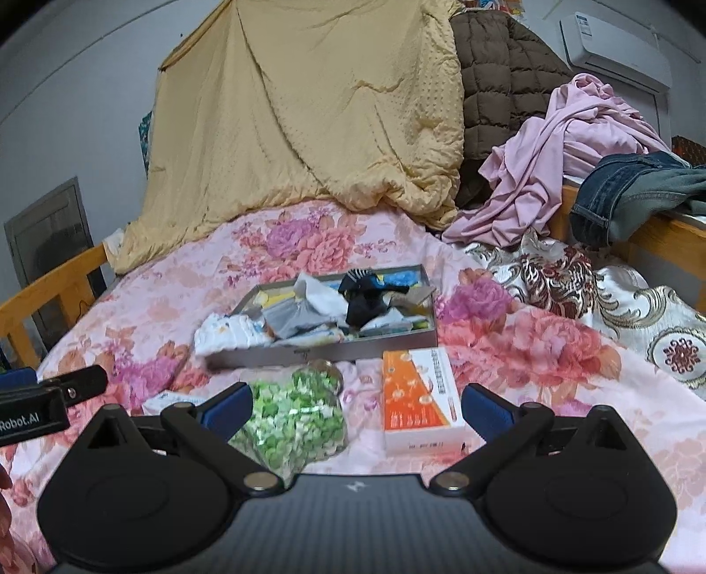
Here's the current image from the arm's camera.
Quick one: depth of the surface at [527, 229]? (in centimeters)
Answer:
54.0 centimeters
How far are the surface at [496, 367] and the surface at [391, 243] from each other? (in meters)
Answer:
0.470 meters
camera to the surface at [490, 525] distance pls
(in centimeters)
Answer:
4.3 centimeters
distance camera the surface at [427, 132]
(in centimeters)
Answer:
80.1 centimeters
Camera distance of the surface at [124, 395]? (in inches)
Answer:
14.5 inches
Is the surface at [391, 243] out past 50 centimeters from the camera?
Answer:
yes
